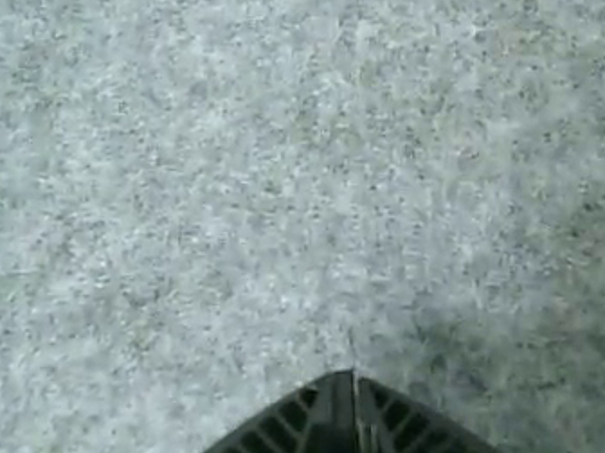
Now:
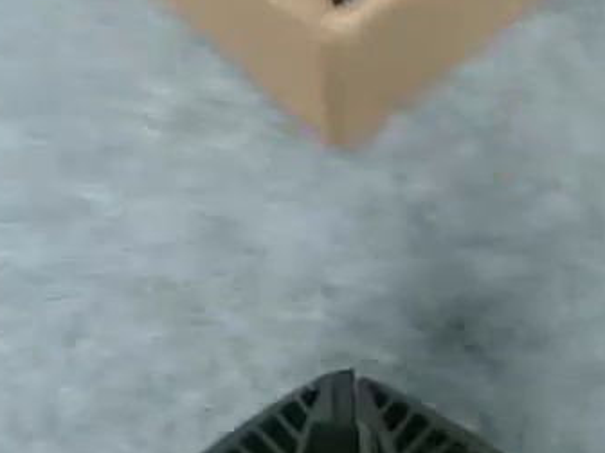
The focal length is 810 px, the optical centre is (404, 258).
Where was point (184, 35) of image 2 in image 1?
out of view
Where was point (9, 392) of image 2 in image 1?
[256, 72]
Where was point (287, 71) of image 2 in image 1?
out of view
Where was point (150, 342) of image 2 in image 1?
[449, 39]
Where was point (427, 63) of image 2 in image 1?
out of view
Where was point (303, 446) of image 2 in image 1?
on the gripper
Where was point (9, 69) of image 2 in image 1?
out of view
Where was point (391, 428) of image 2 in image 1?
on the gripper
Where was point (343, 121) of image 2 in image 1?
out of view
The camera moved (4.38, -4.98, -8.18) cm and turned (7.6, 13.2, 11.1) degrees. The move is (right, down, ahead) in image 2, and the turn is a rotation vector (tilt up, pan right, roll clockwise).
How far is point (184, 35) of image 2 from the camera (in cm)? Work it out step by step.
Match in image 1: out of view, so can't triangulate
Estimated depth ~ 32.5 cm
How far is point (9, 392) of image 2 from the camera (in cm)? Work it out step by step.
Match in image 1: (256, 72)
Lens distortion: small
With the camera's turn undone = (256, 72) rotated by (-7.6, -13.2, -11.1) degrees = (31, 225)
Disparity in y = 225 - 392 = -167 px
Pixels from centre = 225 - 258 = -33 px
Depth = (focal length * move down - pixels from centre * move ahead) / disparity = (810 * (-4.98) - (-33) * (-8.18)) / (-167) = (-4033.8 - 269.94) / (-167) = -4303.74 / (-167) = 25.8 cm
